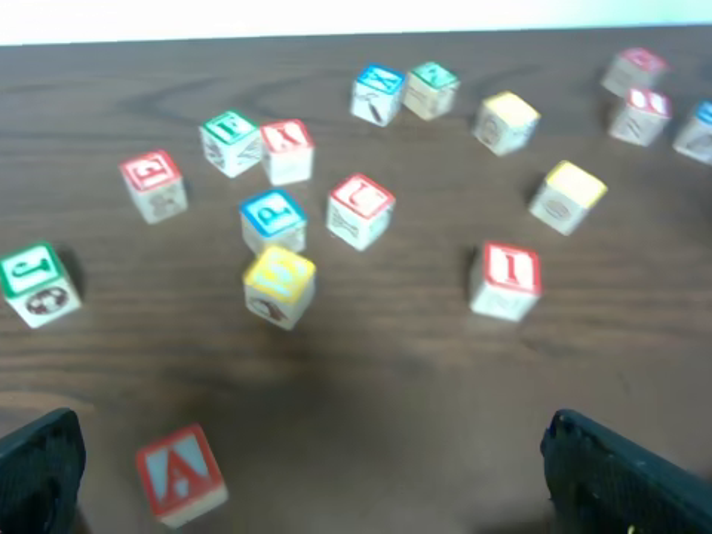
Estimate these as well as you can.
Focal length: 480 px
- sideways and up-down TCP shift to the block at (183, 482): Left: 54 mm; down: 99 mm
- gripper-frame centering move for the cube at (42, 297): Left: 146 mm; down: 57 mm
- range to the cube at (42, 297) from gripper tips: 222 mm
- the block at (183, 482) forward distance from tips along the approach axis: 71 mm
